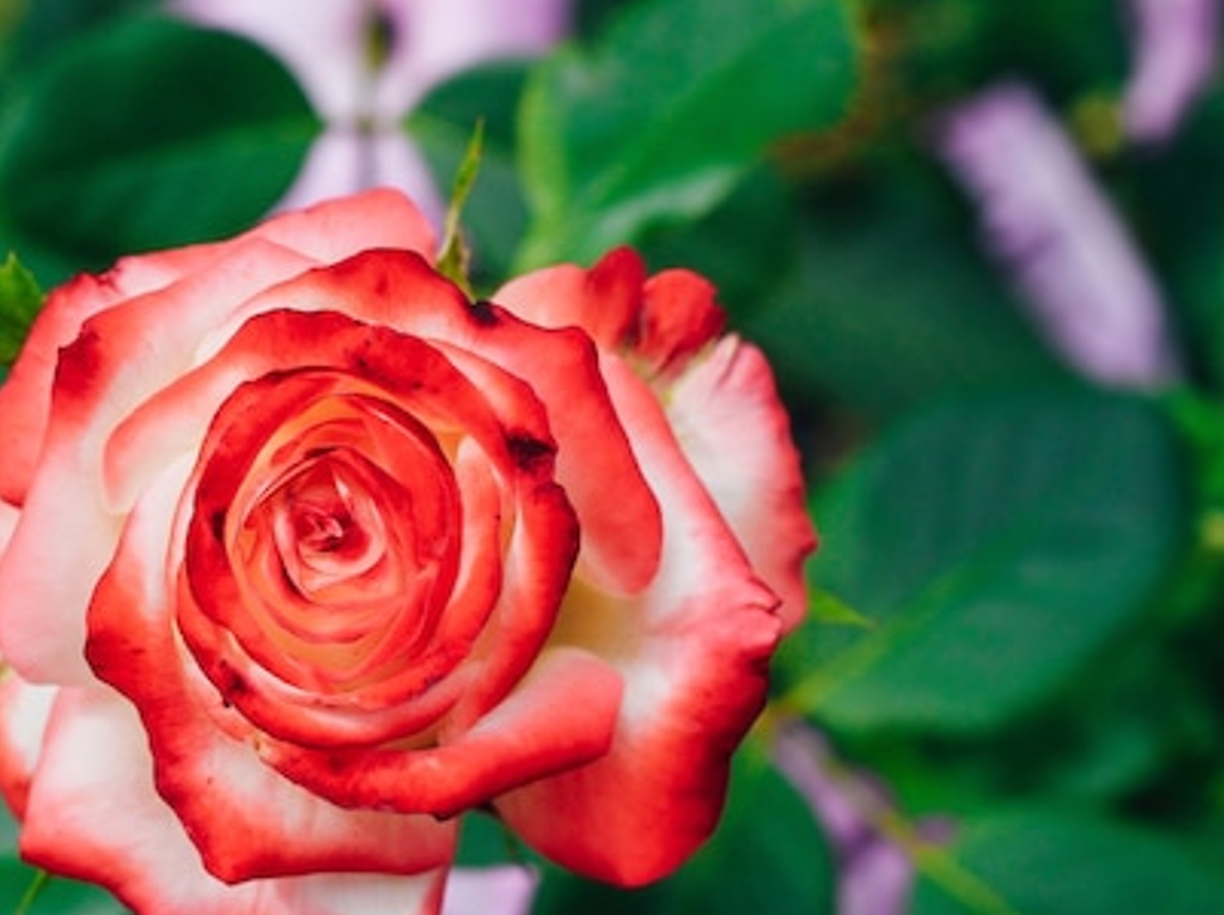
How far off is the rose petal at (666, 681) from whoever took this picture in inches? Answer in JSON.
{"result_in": 10.4}
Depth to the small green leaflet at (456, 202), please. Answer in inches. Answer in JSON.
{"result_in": 10.9}
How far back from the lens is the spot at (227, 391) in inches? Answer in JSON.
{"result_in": 10.3}
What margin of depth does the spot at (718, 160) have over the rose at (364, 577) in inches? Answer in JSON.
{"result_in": 2.6}
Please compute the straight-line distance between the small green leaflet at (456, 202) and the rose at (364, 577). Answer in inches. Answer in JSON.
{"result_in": 1.7}
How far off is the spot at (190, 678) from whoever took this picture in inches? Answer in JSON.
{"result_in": 10.3}
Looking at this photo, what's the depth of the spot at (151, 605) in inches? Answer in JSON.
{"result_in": 10.2}
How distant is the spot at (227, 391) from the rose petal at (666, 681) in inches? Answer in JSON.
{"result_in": 2.0}
